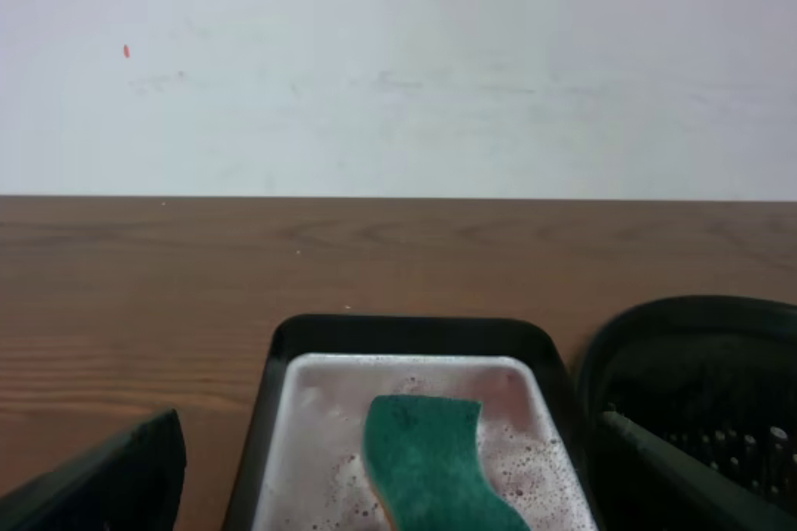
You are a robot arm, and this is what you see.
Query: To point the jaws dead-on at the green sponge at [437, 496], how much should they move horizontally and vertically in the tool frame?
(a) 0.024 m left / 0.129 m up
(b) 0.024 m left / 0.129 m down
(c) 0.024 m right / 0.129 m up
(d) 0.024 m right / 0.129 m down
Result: d
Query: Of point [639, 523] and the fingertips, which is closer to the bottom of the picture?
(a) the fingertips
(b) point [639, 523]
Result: b
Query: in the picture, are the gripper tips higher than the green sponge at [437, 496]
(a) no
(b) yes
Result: b
